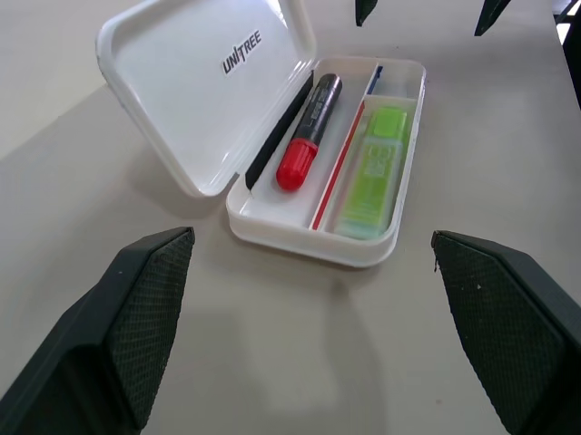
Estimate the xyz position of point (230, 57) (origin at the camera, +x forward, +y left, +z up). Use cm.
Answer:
(17.3, 2.9, 7.9)

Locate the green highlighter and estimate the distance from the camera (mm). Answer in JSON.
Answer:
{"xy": [373, 169], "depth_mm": 185}

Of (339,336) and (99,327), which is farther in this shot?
(339,336)

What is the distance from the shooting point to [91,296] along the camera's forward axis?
64mm

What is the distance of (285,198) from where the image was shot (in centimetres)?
18.8

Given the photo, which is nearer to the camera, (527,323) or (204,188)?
(527,323)

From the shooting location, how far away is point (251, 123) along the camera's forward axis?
187mm

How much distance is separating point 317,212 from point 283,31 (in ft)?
0.402

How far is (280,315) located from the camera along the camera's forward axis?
14.1 centimetres

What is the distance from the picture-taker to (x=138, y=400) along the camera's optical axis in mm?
67

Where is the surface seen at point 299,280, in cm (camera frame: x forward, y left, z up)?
(15.3, -0.4, -2.6)

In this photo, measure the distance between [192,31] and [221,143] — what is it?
49 mm

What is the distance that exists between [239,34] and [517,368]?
0.179 metres

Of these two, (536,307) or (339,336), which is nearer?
(536,307)

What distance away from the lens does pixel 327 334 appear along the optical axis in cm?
13.4

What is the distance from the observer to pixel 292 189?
18.7 centimetres

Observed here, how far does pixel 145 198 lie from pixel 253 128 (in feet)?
0.242

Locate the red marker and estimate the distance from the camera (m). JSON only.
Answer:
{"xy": [307, 136], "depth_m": 0.200}

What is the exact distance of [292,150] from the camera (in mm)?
192
